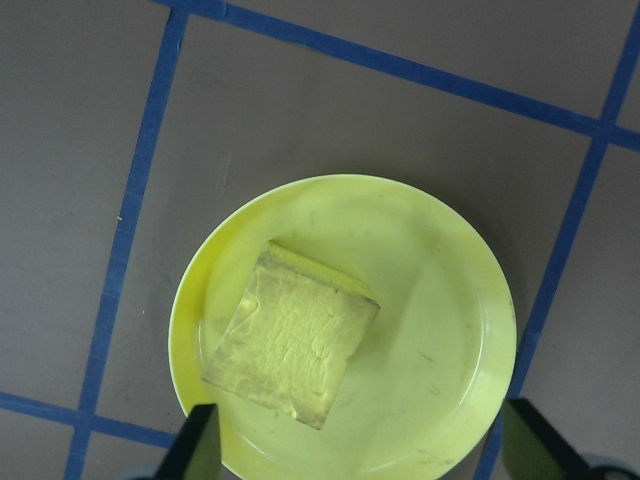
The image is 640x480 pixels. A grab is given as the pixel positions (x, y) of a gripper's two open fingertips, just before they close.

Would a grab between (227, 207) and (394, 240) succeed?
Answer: No

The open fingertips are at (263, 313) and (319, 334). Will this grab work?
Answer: No

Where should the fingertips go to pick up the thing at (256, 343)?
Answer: [[219, 291], [361, 355]]

